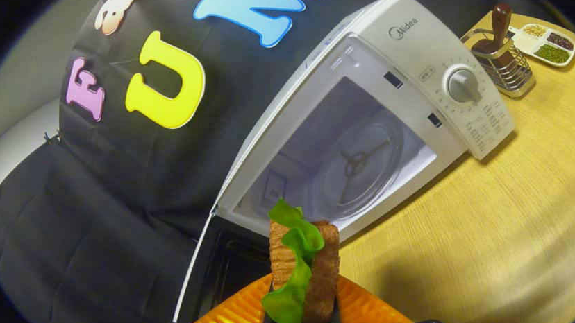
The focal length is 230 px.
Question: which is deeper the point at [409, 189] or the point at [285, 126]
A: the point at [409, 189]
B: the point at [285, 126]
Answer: A

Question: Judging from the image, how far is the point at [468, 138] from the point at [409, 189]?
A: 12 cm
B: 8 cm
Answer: A

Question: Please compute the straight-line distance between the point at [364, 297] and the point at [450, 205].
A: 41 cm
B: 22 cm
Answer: B

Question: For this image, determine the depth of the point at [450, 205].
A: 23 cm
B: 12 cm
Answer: A

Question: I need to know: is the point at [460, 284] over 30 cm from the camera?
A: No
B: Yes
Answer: A

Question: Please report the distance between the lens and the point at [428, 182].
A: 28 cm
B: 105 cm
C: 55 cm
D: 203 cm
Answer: A

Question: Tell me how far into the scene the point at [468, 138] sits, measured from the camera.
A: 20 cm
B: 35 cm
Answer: A

